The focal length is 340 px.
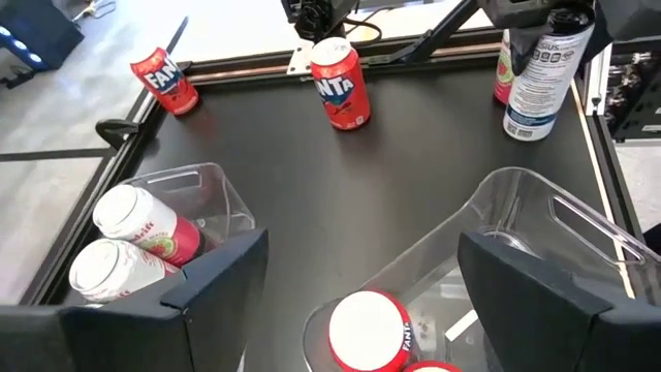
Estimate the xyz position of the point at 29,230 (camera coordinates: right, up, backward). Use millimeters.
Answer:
(-1692, -231, -1840)

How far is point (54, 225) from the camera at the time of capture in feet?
5.947

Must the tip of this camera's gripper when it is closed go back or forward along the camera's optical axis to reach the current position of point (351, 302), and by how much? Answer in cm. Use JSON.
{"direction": "forward", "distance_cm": 14.6}

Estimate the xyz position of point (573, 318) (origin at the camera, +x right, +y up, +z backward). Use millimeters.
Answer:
(45, -24, -62)

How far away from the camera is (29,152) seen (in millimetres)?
2282

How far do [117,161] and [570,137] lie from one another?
0.719m

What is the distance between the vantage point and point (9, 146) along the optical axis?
238.4 centimetres

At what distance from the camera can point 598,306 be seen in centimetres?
6.1

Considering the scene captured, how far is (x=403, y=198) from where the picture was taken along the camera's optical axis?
1.434 ft

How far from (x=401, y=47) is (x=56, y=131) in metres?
2.726

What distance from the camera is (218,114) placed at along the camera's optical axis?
0.624 metres

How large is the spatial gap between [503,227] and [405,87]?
0.274 m

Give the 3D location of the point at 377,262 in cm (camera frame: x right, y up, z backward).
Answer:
(5.2, -8.8, -40.0)

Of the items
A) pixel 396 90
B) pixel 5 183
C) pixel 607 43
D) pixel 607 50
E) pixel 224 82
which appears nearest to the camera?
pixel 607 43

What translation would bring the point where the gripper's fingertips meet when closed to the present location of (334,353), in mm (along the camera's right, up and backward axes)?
(-10, -100, -133)

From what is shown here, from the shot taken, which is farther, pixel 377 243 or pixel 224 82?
pixel 224 82

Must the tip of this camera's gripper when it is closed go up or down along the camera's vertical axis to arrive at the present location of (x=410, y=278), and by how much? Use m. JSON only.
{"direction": "down", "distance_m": 0.082}

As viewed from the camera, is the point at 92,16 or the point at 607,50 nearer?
the point at 607,50

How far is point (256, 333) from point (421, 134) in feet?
1.122

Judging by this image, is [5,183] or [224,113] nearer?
[224,113]

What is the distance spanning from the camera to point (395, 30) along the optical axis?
24.02 inches

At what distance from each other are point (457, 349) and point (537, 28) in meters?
0.320

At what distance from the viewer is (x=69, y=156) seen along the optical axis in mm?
2133

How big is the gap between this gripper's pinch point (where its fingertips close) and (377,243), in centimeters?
31.1

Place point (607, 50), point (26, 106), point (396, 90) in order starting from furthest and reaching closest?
1. point (26, 106)
2. point (396, 90)
3. point (607, 50)

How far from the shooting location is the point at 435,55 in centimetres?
54.8

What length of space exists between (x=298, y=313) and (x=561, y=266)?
0.290 m
